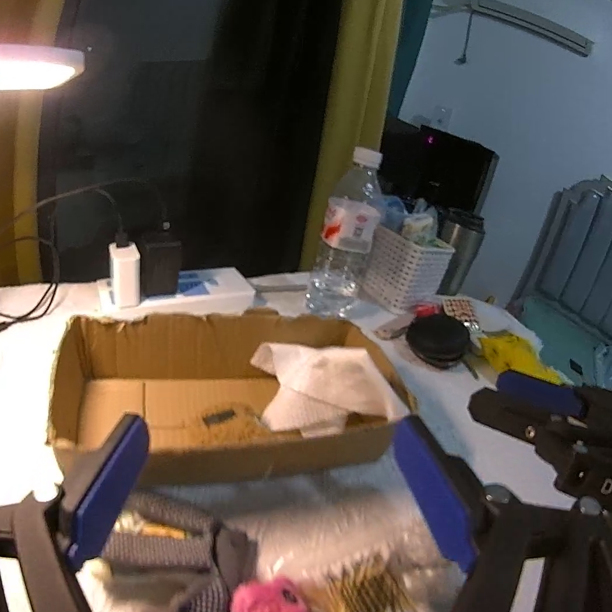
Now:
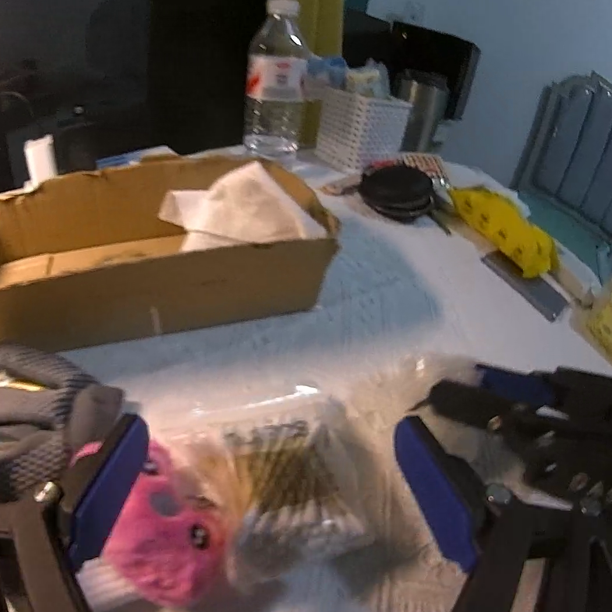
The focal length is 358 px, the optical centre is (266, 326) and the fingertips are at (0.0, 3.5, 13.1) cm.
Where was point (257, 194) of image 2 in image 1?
[358, 374]
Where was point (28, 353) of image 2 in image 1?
[166, 504]
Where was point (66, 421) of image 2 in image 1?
[218, 566]
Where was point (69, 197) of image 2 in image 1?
[171, 334]
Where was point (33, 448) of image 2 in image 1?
[201, 594]
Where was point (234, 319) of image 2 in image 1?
[322, 468]
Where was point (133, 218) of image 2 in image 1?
[228, 360]
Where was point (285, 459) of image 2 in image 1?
[367, 582]
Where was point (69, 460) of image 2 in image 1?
[231, 601]
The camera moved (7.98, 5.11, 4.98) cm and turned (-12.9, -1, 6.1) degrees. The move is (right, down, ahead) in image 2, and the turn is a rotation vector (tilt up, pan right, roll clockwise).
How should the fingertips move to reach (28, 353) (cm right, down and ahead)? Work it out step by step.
Same point in image 1: (166, 504)
Lens distortion: too large to triangulate
Estimated depth ≈ 15.9 cm
Right of the camera ≈ -12.7 cm
Down from the camera ≈ 1.4 cm
From the fingertips = (right, down, depth) − fingertips = (-12.7, 1.4, 15.9) − (0.0, 3.5, 13.1) = (-12.7, -2.1, 2.8) cm
Is that point where the fingertips would close? no
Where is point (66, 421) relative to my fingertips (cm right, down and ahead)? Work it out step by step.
Same point in image 1: (218, 566)
Lens distortion: too large to triangulate
Estimated depth ≈ 14.1 cm
Right of the camera ≈ -9.1 cm
Down from the camera ≈ 4.3 cm
From the fingertips = (right, down, depth) − fingertips = (-9.1, 4.3, 14.1) − (0.0, 3.5, 13.1) = (-9.1, 0.8, 1.0) cm
Is that point where the fingertips would close? no
